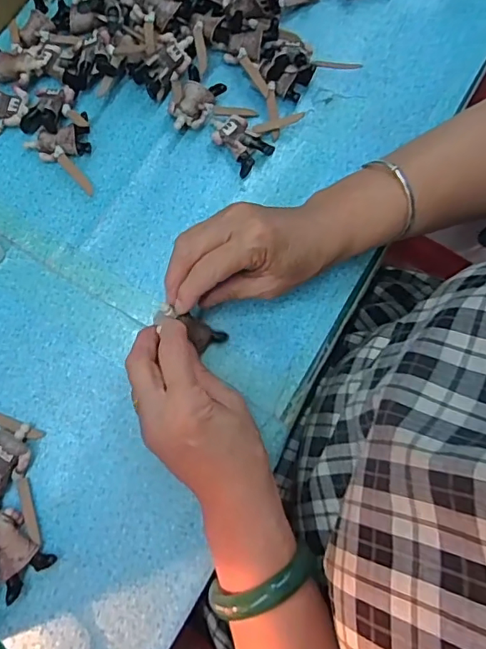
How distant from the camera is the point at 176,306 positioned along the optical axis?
0.358 meters

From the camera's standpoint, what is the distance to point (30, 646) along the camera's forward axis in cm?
36.0

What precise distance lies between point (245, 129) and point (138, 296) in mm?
176

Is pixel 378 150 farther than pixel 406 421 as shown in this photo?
Yes

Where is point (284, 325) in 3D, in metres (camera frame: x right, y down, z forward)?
(0.028, -0.005, 0.417)

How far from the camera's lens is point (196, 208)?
0.422 metres

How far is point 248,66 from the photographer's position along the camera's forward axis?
437 millimetres

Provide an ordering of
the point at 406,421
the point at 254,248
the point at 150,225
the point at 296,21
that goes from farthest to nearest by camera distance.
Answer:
the point at 296,21 → the point at 150,225 → the point at 254,248 → the point at 406,421

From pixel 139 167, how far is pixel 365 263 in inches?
8.22

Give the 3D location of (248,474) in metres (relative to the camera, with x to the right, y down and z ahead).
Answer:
(-0.002, 0.089, 0.340)

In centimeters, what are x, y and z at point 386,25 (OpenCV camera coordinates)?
(13.5, -29.4, 47.6)

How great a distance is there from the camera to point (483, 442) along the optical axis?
0.256m

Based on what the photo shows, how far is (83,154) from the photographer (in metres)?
0.410

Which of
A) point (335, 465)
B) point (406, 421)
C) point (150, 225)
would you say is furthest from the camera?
point (150, 225)

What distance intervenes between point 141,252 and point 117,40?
20.3 centimetres

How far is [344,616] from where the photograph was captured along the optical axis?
28.5 cm

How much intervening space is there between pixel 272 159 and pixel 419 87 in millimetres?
160

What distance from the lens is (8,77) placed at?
0.399 metres

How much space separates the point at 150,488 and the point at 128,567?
0.053 metres

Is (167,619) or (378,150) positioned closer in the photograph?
(167,619)

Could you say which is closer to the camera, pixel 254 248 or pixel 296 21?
pixel 254 248

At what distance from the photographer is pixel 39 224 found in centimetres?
40.0

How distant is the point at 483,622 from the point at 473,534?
0.030m
